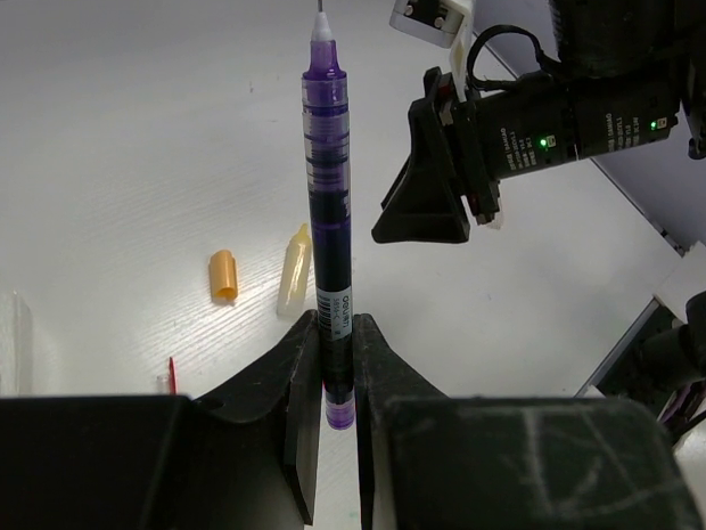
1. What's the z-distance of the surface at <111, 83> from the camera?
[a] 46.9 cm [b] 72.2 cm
[a]
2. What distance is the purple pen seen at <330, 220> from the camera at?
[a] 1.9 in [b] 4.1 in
[b]
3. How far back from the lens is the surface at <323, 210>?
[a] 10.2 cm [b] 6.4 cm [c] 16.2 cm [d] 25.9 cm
[a]
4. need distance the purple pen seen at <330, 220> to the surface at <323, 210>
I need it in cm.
0.3 cm.
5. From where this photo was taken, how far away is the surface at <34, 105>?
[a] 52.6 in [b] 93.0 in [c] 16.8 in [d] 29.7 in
[c]
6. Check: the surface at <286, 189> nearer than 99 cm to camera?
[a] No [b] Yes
[b]
